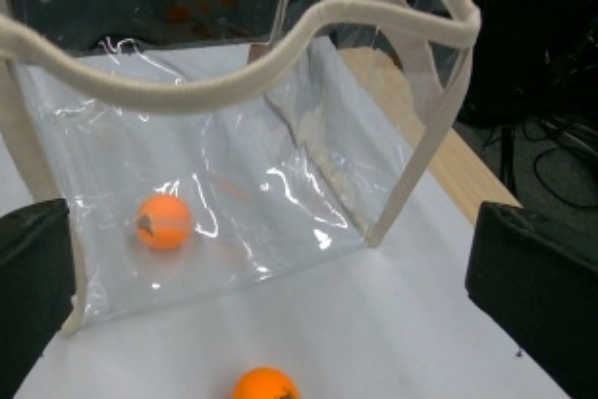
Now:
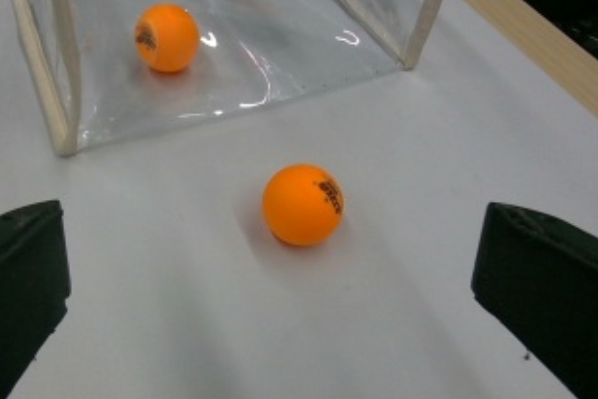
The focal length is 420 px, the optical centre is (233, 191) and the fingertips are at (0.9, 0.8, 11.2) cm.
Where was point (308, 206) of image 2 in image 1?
out of view
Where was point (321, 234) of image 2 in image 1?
out of view
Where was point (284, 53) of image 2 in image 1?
[266, 232]
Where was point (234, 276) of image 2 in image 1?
out of view
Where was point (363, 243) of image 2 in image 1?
out of view
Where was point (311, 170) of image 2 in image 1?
[274, 377]
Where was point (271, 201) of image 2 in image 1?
out of view
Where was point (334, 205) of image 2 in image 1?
out of view
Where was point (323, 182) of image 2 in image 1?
[282, 396]
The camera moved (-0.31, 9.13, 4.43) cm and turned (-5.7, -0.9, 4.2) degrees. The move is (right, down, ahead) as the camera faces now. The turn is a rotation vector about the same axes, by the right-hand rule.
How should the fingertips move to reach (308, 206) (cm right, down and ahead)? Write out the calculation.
Match in image 1: out of view, so can't triangulate
Estimated depth: about 18.9 cm
Right of the camera = (x - centre x) * depth / focal length = (308 - 233) * 18.9 / 420 = 3.4 cm
Down from the camera = (y - centre y) * depth / focal length = (206 - 191) * 18.9 / 420 = 0.7 cm
Offset = (right, down, depth) - fingertips = (3.4, 0.7, 18.9) - (0.9, 0.8, 11.2) = (2.5, -0.1, 7.7) cm
Between the fingers? no
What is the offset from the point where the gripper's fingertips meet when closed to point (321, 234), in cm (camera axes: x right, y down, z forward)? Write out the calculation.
Match in image 1: out of view, so can't triangulate
Estimated depth: about 19.6 cm
Right of the camera = (x - centre x) * depth / focal length = (321 - 233) * 19.6 / 420 = 4.1 cm
Down from the camera = (y - centre y) * depth / focal length = (234 - 191) * 19.6 / 420 = 2.0 cm
Offset = (right, down, depth) - fingertips = (4.1, 2.0, 19.6) - (0.9, 0.8, 11.2) = (3.2, 1.2, 8.4) cm
Between the fingers? no
